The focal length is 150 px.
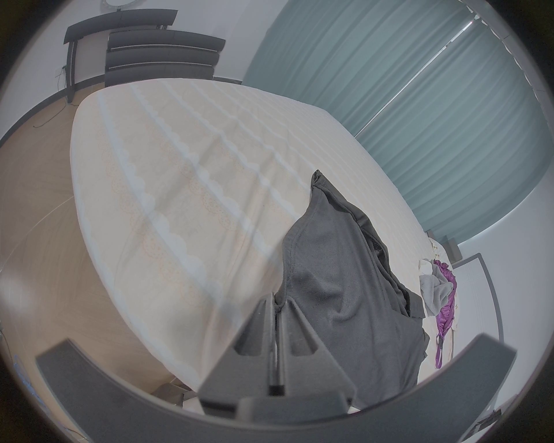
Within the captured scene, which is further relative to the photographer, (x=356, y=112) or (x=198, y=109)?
(x=356, y=112)

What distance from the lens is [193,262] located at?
127 mm

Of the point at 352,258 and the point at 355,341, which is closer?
the point at 355,341

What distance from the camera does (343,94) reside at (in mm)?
1105

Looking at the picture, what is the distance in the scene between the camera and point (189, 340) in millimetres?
94

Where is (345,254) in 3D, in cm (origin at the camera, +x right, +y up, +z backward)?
(11.0, -5.4, -22.5)

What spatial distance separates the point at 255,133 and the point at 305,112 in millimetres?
526

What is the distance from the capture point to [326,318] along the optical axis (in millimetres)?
152

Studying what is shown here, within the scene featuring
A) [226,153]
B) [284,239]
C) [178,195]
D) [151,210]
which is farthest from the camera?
[226,153]

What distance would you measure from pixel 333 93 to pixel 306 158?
1.47m

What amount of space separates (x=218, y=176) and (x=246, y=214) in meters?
0.06

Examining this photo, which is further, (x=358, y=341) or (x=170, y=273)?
(x=358, y=341)

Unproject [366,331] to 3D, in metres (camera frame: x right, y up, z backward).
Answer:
(0.135, -0.165, -0.171)

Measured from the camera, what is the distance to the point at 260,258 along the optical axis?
163 millimetres

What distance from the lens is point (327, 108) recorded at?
1.26 m

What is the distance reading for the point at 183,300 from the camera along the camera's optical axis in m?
0.11

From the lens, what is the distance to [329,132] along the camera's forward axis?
63.0 cm

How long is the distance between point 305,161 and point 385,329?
1.226ft

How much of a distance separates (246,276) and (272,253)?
0.04 meters

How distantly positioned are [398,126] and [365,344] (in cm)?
165.3

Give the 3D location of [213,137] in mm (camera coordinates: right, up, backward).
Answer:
(-104, 138, -215)

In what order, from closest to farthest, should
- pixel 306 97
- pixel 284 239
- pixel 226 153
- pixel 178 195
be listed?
1. pixel 178 195
2. pixel 284 239
3. pixel 226 153
4. pixel 306 97

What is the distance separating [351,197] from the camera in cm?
36.2
